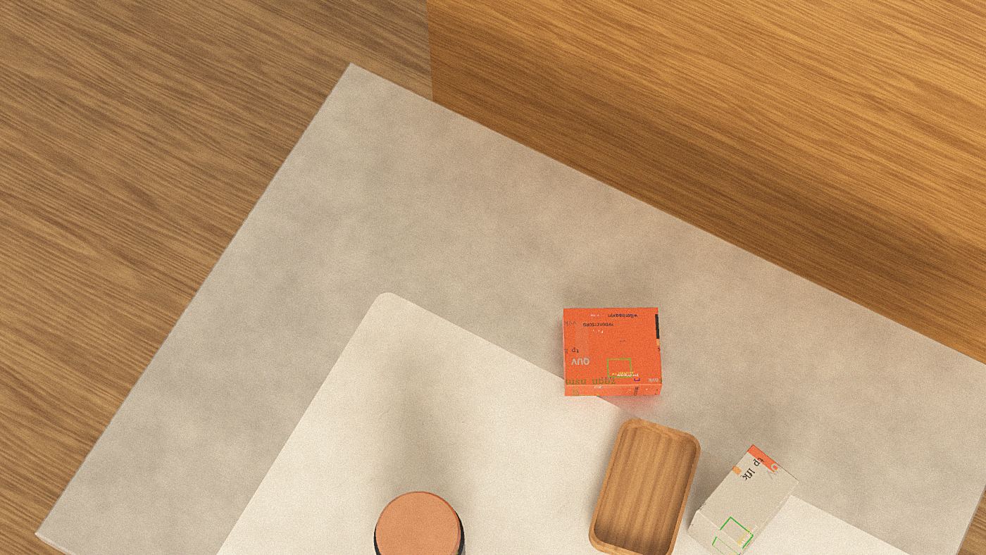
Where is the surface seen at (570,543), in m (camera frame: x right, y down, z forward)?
(0.067, 0.230, 1.372)

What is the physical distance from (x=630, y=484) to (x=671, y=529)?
5.3cm

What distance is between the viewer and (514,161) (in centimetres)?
152.2

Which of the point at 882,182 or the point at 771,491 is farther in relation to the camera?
the point at 882,182

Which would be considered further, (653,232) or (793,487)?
(653,232)

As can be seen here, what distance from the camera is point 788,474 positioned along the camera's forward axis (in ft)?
4.33

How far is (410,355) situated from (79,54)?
52.66 inches

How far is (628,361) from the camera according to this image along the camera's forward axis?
4.623 feet

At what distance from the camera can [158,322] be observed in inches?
93.42

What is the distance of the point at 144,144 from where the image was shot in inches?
98.21

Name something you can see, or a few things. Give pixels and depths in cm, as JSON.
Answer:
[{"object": "tray", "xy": [644, 490], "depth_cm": 138.7}]

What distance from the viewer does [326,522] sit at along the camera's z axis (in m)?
1.38

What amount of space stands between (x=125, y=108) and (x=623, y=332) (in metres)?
1.34

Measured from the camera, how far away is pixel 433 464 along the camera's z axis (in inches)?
55.11

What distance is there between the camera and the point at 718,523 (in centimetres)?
130.3

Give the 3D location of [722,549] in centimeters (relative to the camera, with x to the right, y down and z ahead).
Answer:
(19.3, 22.9, 133.5)

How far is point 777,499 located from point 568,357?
0.23 m

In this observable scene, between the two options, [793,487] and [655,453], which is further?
[655,453]
